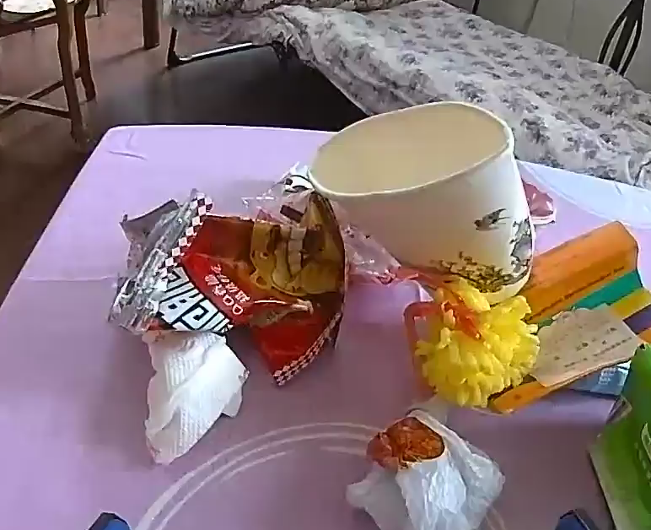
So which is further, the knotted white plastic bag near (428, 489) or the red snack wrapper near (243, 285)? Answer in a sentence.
Of the knotted white plastic bag near (428, 489) and the red snack wrapper near (243, 285), the more distant from the viewpoint is the red snack wrapper.

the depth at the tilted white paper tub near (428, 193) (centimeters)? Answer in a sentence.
From where the picture was taken, the tilted white paper tub near (428, 193) is about 16.9 cm away.

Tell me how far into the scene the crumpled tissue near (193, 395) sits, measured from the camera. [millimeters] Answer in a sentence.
Measured from the camera, the crumpled tissue near (193, 395) is 186 mm away.

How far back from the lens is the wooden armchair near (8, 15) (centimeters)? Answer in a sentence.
The distance between the lens and the wooden armchair near (8, 15) is 97.4 cm.

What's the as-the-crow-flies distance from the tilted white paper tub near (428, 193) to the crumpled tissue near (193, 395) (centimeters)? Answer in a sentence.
Taking depth into account, the tilted white paper tub near (428, 193) and the crumpled tissue near (193, 395) are 11.1 cm apart.

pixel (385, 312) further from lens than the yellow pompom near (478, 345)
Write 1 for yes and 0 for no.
1

